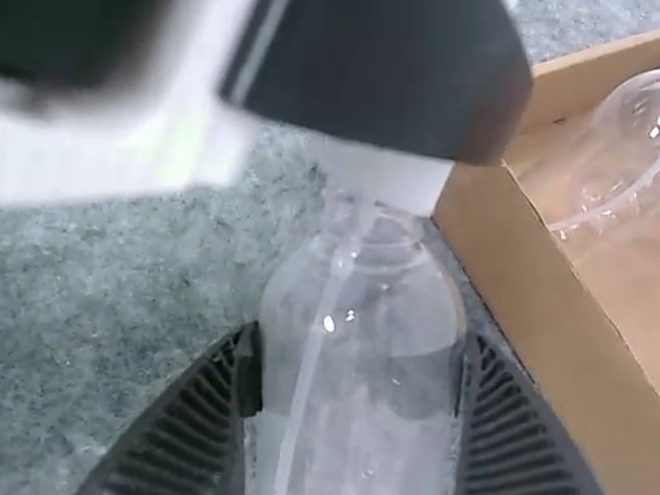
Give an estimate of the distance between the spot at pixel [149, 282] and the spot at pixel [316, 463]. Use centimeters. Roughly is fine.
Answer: 9
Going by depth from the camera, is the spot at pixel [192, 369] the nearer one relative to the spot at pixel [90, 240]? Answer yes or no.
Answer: yes
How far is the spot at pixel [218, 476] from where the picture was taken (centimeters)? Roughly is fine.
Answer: 9
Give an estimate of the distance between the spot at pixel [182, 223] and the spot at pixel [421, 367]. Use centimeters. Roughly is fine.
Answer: 11
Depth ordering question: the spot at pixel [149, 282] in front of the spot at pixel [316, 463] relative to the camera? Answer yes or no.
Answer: no
